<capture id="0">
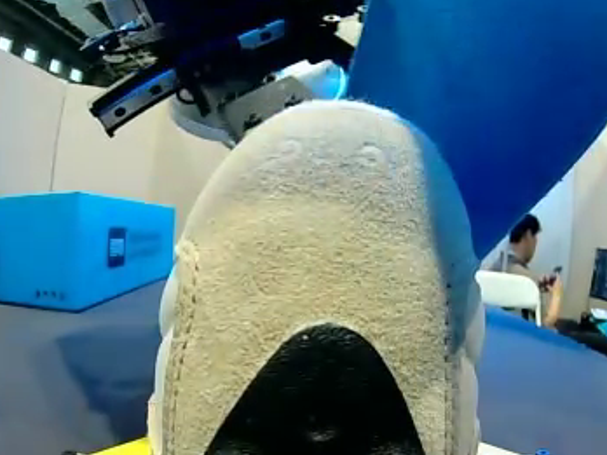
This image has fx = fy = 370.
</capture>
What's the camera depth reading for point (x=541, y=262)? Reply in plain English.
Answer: Looking through the camera, point (x=541, y=262) is about 2001 millimeters away.
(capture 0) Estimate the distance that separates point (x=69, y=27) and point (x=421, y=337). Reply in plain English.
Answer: The estimated distance from point (x=421, y=337) to point (x=69, y=27) is 6182 millimeters.
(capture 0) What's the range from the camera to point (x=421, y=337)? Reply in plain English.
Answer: The camera depth at point (x=421, y=337) is 74 millimeters.
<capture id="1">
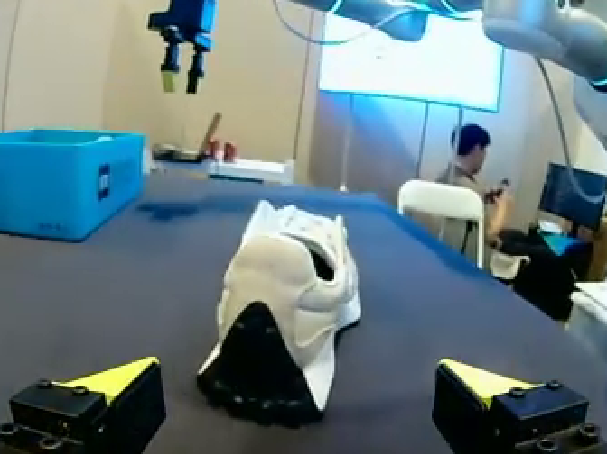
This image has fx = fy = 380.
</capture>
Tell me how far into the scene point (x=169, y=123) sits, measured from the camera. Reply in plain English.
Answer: From where the picture was taken, point (x=169, y=123) is about 2538 millimeters away.
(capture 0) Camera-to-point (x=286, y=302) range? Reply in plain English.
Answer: Measured from the camera, point (x=286, y=302) is 76 millimeters away.
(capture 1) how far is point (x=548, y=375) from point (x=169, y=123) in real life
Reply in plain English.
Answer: Point (x=169, y=123) and point (x=548, y=375) are 2691 millimeters apart.
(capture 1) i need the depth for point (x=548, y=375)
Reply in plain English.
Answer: Point (x=548, y=375) lies at roughly 298 millimeters from the camera.
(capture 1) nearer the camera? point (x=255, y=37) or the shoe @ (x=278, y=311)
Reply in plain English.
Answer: Between point (x=255, y=37) and the shoe @ (x=278, y=311), the one closer to the camera is the shoe @ (x=278, y=311).
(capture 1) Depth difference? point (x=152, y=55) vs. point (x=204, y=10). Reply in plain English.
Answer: The extra depth of point (x=152, y=55) over point (x=204, y=10) is 1852 millimeters.
